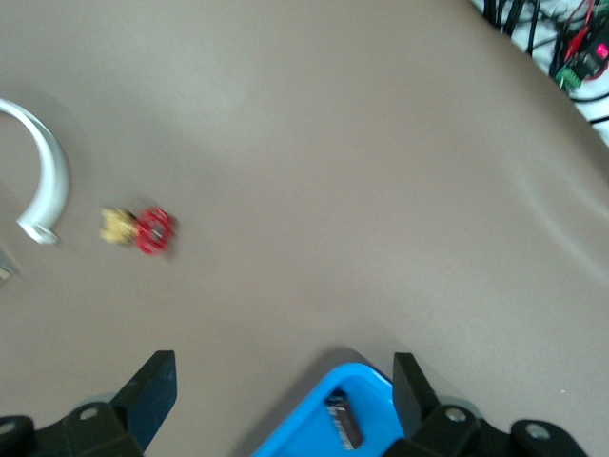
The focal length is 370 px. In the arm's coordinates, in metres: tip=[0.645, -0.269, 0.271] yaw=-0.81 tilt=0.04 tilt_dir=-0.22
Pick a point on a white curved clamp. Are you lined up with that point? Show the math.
White curved clamp: at (45, 208)
Going straight down, the gripper lands at: (291, 270)
Error right in the picture ≈ -0.274 m
Error up in the picture ≈ 0.078 m
Picture right, in the arm's axes = (cos(yaw), sin(yaw)) = (cos(-0.81), sin(-0.81)) = (0.689, -0.724)
Picture up, in the arm's axes = (-sin(yaw), cos(yaw)) = (0.724, 0.689)
Move = error right * picture right + error up * picture up = -0.274 * (0.689, -0.724) + 0.078 * (0.724, 0.689) = (-0.132, 0.252) m
Goal = tip + move = (0.645, -0.269) + (-0.132, 0.252) = (0.513, -0.017) m
Length of the move = sqrt((-0.132)^2 + 0.252^2) = 0.284 m
Lined up (within 0.02 m)? 0.284 >= 0.02, so no
